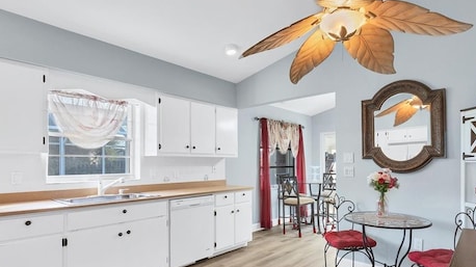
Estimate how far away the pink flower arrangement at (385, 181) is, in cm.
255.7
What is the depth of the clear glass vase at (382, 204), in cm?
260.3
